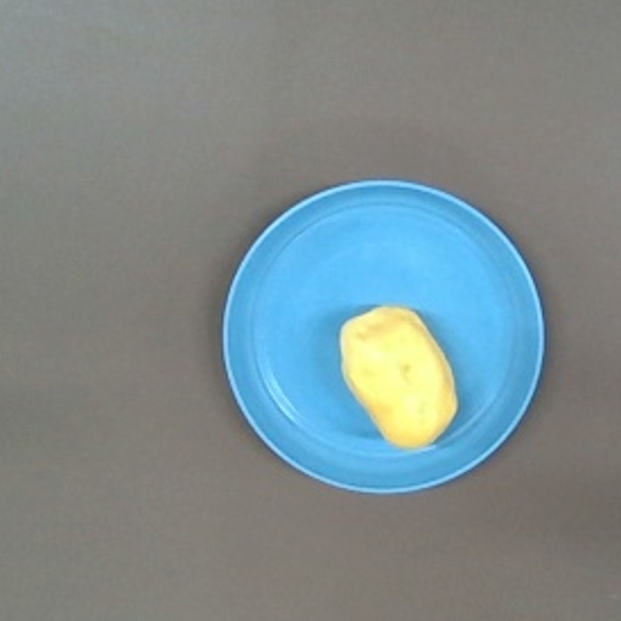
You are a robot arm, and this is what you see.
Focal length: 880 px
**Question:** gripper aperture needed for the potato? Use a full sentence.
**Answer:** A grasp on the potato requires a jaw opening of about 58 millimetres.

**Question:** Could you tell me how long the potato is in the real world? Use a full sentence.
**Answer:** Judging from the image, the potato is about 87 millimetres long.

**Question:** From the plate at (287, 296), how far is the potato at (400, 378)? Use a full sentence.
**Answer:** Measured in 3D, the distance from the plate to the potato is 94 millimetres.

